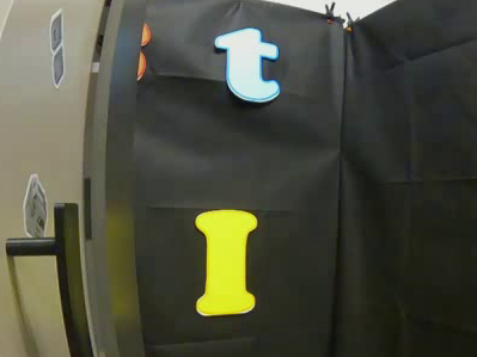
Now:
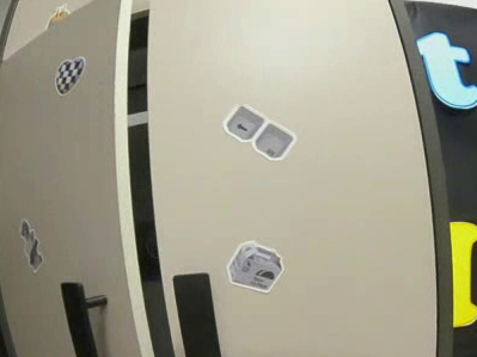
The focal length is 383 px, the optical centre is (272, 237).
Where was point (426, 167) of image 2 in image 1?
[90, 140]
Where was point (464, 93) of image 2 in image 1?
[261, 87]
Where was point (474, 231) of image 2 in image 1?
[250, 220]
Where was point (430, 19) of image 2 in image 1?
[251, 16]
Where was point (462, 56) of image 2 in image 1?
[270, 52]
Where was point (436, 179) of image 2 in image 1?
[98, 151]
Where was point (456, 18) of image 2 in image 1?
[281, 17]
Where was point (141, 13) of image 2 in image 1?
out of view
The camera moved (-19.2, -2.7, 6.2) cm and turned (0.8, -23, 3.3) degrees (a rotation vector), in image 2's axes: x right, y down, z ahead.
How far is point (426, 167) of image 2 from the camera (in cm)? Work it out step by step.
In image 1: (90, 140)
Lens distortion: too large to triangulate
Estimated depth ≈ 35.1 cm
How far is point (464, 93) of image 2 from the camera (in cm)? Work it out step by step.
In image 1: (261, 87)
Lens distortion: too large to triangulate
Estimated depth ≈ 93.5 cm
